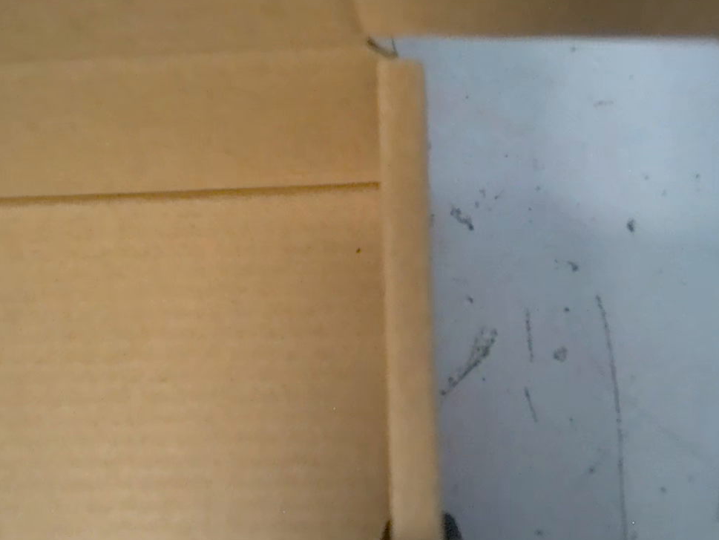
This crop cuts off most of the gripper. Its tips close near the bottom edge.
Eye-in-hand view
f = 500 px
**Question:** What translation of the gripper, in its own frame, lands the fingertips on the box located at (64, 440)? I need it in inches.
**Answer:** My fingers reach the box located at (64, 440) once I move 2.8 inches left, 0.4 inches up and 0.5 inches forward.

